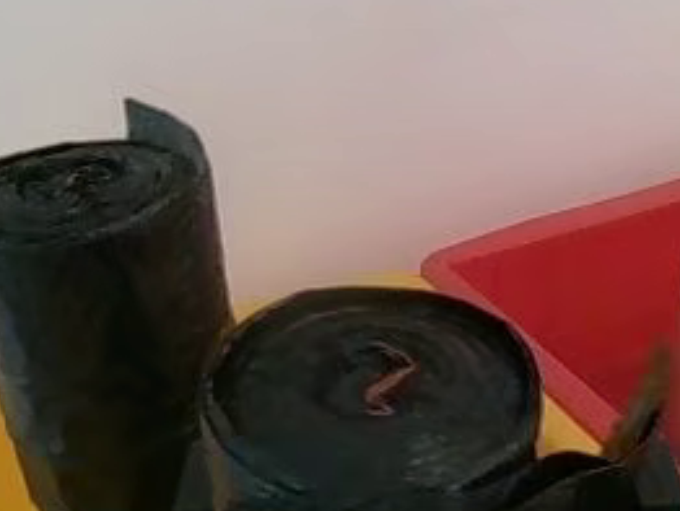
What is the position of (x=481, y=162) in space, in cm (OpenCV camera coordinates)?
(6.1, -3.9, 44.2)

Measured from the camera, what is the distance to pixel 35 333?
20.1 cm

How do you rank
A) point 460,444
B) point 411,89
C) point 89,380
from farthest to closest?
point 411,89 → point 89,380 → point 460,444

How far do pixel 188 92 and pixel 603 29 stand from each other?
0.184 meters

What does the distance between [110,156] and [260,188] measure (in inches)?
7.12

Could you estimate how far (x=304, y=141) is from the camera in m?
0.400

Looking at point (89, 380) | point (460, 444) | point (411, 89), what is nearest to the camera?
point (460, 444)

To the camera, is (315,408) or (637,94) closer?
(315,408)

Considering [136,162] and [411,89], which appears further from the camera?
[411,89]

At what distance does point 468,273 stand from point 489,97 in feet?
0.287

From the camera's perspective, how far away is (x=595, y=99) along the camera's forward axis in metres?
0.457

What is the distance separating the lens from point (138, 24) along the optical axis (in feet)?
1.175

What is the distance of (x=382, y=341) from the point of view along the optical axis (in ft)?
0.513

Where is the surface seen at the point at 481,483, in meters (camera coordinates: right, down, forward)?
(0.019, 0.031, 0.136)

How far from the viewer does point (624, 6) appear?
0.442 meters

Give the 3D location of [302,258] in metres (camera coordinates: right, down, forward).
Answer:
(-0.015, 0.002, 0.418)

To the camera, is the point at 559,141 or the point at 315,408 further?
the point at 559,141

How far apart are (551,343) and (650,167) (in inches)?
4.95

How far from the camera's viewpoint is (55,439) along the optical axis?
0.217 meters

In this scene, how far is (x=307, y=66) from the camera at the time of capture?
0.390m

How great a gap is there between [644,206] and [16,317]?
29.0 centimetres

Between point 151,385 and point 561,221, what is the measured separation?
0.236m

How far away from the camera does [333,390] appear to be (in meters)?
0.149
